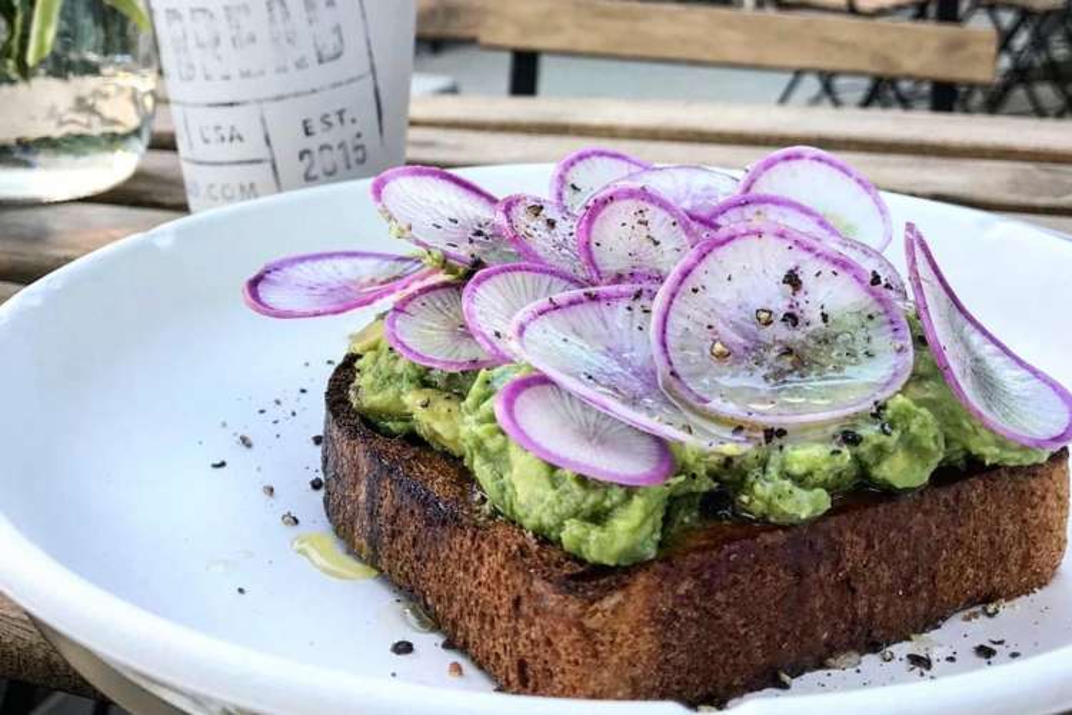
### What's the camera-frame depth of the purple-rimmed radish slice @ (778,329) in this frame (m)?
It's 0.345 m away.

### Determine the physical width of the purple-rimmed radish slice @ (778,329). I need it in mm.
roughly 45 mm

